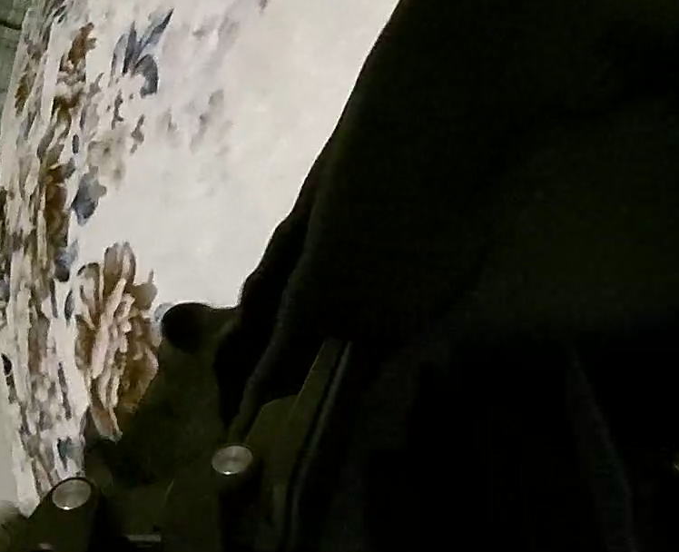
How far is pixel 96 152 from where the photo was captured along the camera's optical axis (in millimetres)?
479

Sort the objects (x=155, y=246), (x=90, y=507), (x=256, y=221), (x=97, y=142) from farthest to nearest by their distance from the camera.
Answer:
(x=97, y=142) → (x=155, y=246) → (x=256, y=221) → (x=90, y=507)

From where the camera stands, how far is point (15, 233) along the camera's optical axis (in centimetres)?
72.9

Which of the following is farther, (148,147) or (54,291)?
(54,291)

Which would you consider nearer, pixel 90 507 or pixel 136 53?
pixel 90 507

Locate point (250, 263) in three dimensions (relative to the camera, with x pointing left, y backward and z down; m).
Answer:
(0.046, -0.287, -0.006)

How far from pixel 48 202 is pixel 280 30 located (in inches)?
17.49

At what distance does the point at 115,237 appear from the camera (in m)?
0.424

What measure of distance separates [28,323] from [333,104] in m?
0.592

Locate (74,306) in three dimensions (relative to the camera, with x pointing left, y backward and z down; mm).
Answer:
(260, -498, 36)

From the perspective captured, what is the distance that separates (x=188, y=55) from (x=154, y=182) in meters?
0.091

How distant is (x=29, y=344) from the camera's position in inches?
25.58

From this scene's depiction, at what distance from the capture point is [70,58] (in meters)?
0.608

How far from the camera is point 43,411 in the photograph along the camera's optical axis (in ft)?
1.998

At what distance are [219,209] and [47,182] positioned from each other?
42.0 centimetres

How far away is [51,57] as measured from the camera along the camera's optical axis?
69.4 centimetres

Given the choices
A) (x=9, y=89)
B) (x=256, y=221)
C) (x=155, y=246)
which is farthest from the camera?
(x=9, y=89)

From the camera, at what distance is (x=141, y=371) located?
0.381 metres

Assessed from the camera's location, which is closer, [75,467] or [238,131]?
[238,131]

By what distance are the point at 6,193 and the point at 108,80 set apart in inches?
19.32

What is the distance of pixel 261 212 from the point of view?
0.283 metres

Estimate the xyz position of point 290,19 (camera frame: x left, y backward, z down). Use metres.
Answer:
(0.031, -0.279, -0.137)

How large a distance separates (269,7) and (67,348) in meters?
0.396
